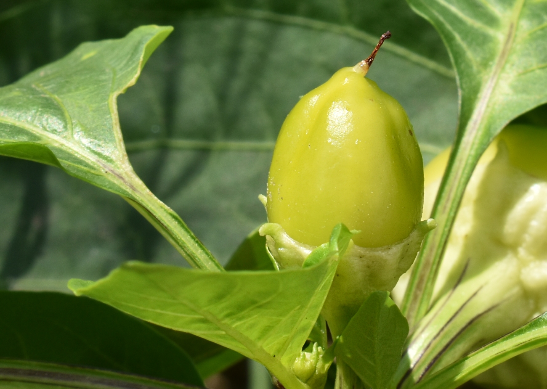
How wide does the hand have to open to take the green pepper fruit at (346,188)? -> 1.9 centimeters
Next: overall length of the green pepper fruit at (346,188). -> 3.1 centimeters
